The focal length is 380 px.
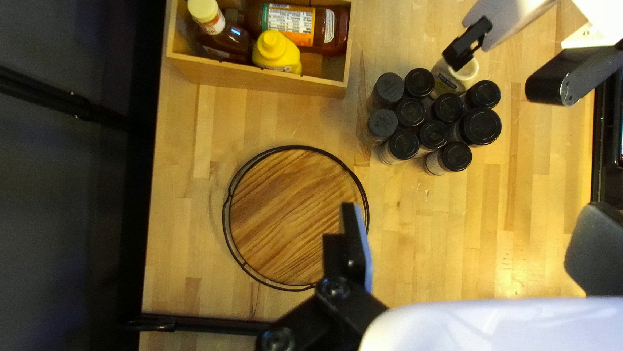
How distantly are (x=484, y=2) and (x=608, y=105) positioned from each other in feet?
1.421

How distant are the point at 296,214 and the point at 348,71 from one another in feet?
0.812

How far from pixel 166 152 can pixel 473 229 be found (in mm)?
557

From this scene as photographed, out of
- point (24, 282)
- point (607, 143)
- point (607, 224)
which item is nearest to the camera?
point (607, 224)

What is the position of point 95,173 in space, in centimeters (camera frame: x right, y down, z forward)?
(-42.8, -0.3, 75.7)

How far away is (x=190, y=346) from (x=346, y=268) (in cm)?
64.4

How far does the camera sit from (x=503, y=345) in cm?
7.0

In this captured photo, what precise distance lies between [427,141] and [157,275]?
507 mm

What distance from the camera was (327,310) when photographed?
3.93 inches

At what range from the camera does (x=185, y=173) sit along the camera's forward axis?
677 millimetres

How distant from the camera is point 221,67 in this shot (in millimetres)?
587

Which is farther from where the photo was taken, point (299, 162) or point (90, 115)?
point (90, 115)

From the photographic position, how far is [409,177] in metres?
0.671

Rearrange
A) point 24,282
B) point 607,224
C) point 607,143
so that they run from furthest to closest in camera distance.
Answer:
1. point 607,143
2. point 24,282
3. point 607,224

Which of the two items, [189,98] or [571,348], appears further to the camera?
[189,98]

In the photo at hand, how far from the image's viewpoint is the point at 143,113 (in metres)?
0.927

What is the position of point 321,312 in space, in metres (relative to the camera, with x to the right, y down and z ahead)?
(0.003, 0.037, 0.102)

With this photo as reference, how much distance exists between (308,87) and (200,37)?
0.183m

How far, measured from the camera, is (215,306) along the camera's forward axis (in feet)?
2.170

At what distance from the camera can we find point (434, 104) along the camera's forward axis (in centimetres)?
57.7

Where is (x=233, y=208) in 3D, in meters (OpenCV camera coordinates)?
(-0.132, 0.057, 0.648)

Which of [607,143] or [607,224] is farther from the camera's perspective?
[607,143]

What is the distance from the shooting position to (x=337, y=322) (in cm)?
9.7
